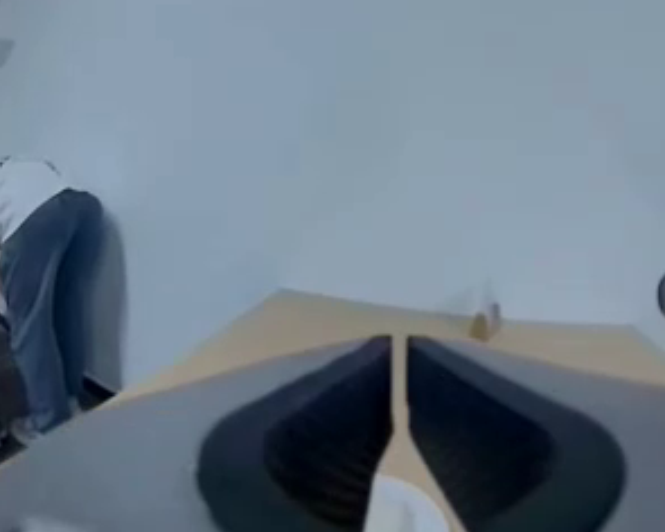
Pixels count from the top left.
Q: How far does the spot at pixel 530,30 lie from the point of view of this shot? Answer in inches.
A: The spot at pixel 530,30 sits about 23.9 inches away.
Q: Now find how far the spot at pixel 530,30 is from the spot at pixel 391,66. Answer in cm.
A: It's about 37.5 centimeters.
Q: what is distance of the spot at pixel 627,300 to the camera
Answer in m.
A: That's 0.717 meters.
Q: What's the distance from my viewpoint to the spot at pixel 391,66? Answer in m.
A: It's roughly 0.737 meters from the lens.
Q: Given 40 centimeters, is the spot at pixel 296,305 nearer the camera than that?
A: no
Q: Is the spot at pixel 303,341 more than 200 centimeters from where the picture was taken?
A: no
